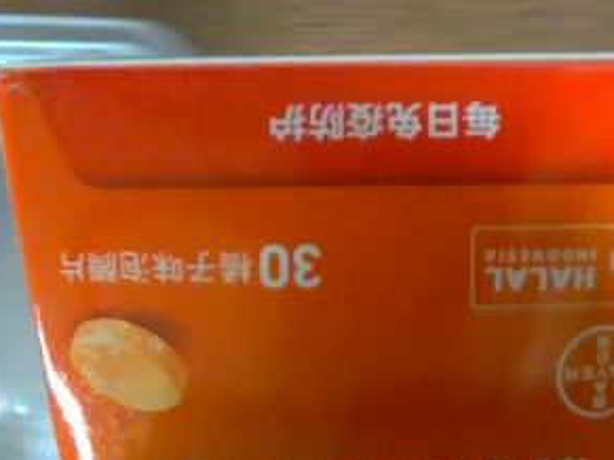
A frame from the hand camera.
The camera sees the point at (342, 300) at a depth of 0.06 m.
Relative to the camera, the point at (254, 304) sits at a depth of 0.06 m.
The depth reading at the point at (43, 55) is 0.32 m.
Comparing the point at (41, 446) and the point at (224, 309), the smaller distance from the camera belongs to the point at (224, 309).
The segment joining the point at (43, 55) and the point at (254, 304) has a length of 0.29 m.
